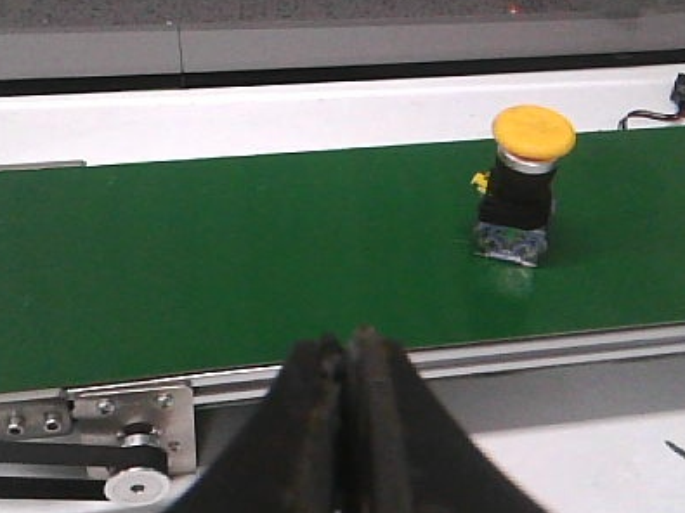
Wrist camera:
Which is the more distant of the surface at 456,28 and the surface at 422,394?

The surface at 456,28, it's more distant.

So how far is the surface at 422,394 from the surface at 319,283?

About 12.4 in apart.

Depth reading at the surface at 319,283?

I'd say 16.3 in.

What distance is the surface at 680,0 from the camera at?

I'd say 25.6 in.

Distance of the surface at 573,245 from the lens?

Around 17.3 in.

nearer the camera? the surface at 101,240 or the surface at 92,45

the surface at 101,240

